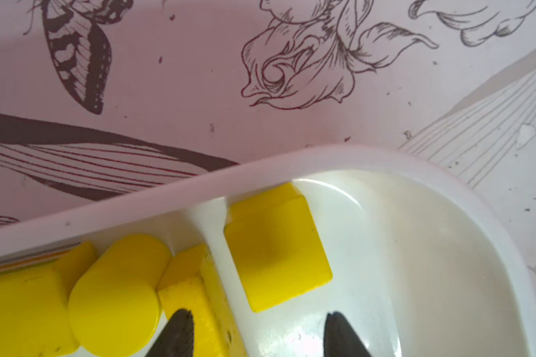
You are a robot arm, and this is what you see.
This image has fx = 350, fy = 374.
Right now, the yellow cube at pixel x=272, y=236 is 0.029 metres from the gripper tips.
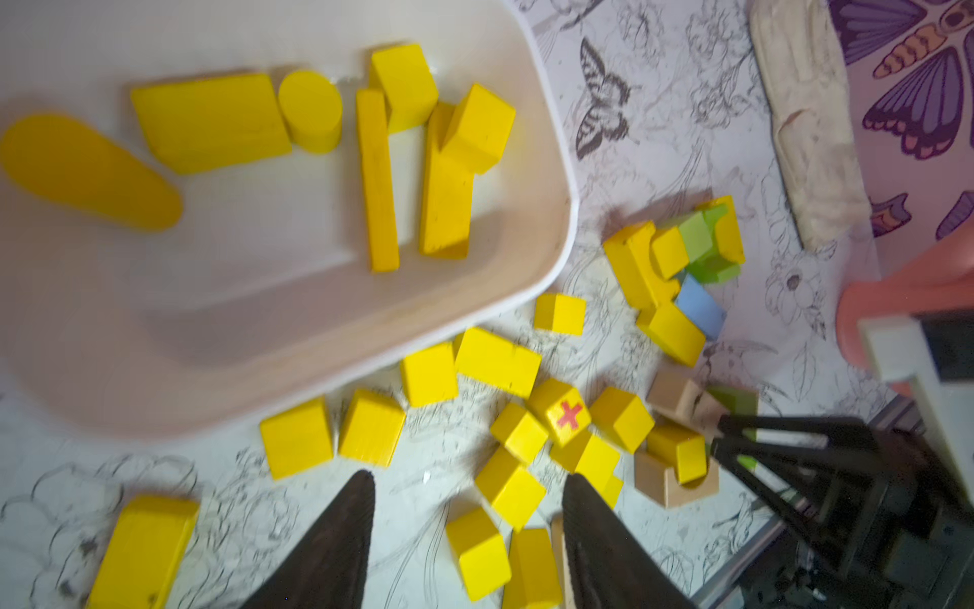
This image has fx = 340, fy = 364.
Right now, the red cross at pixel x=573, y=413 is 0.151 metres from the gripper tips.
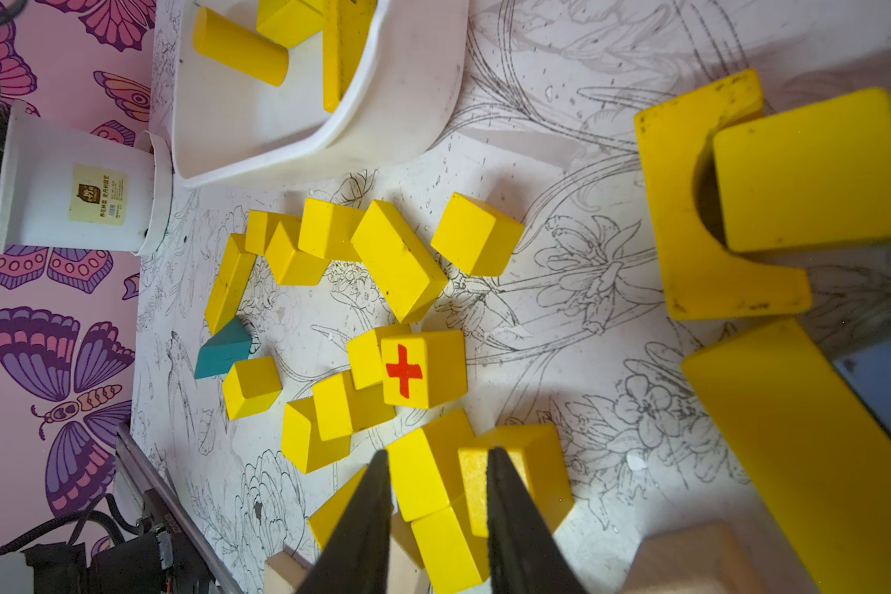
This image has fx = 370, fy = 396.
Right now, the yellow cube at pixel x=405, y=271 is 0.103 metres from the gripper tips.
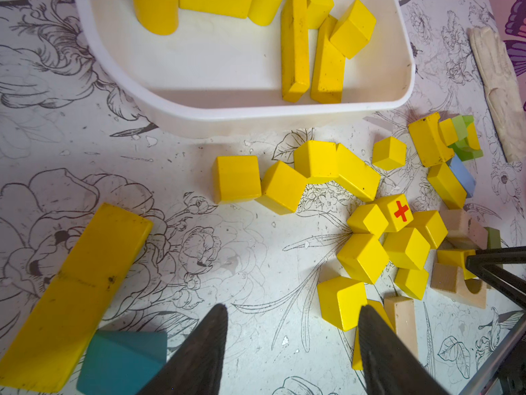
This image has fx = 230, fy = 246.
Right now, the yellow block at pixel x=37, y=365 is 0.137 metres from the gripper tips.
